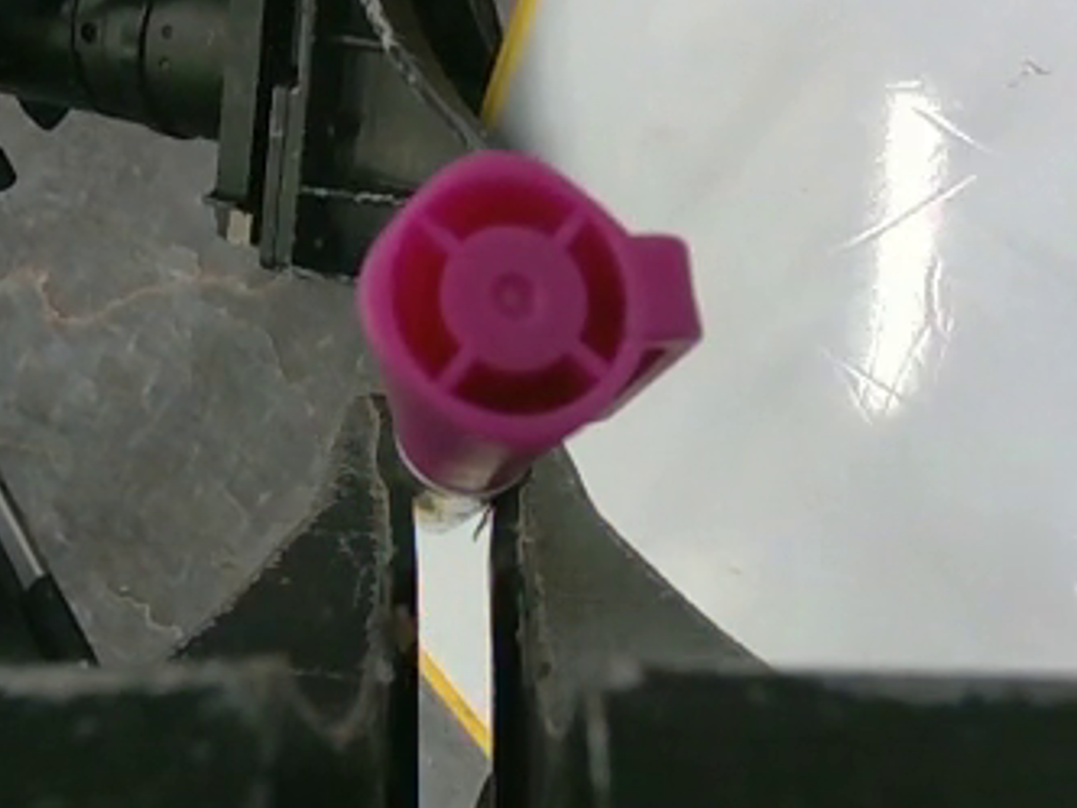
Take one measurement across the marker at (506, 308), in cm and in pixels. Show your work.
True span ≈ 1.5 cm
Edge pixels: (416, 200), (599, 419)
Apparent span = √((599 − 416)² + (419 − 200)²) = 285 px
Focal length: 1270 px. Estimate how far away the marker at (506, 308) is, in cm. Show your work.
Depth = focal length × true span ÷ apparent span = 1270 × 1.5 ÷ 285 = 6.7 cm
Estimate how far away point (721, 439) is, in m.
0.28
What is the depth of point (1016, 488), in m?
0.23
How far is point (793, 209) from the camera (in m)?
0.27
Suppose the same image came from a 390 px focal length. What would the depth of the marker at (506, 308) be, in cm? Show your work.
Depth = focal length × true span ÷ apparent span = 390 × 1.5 ÷ 285 = 2.1 cm
